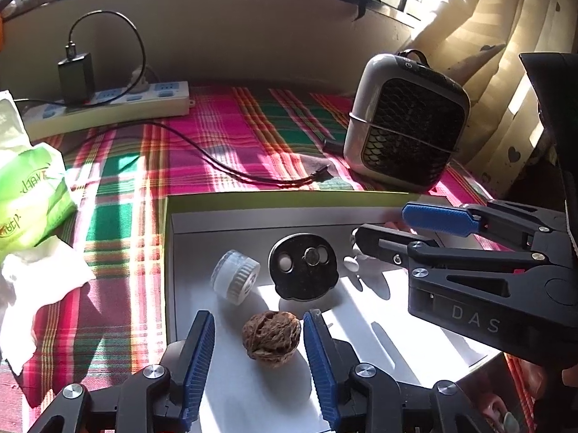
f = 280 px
**Question:** Which way, right or left, would the white power strip travel in the picture if someone kicked it straight away from the white ribbed cap located at <236, 276>?
A: right
B: left
**Answer:** B

**Question:** Which way should the gripper drift, right or left, to steer clear of the white power strip?
A: right
B: left
**Answer:** A

**Question:** First claim: the brown walnut is nearer the camera than the screw located at <352, 263>. Second claim: the screw located at <352, 263> is nearer the camera than the brown walnut. Which is false, the second claim or the first claim?
A: the second claim
B: the first claim
**Answer:** A

**Question:** Which would a lidar pulse from the camera bounce back from sooner: the screw located at <352, 263> or the brown walnut?
A: the screw
B: the brown walnut
**Answer:** B

**Question:** Working left-to-right across the frame, which of the white ribbed cap located at <236, 276> and the screw located at <352, 263> gets handled last, the screw located at <352, 263> or the white ribbed cap located at <236, 276>?
A: the screw
B: the white ribbed cap
**Answer:** A

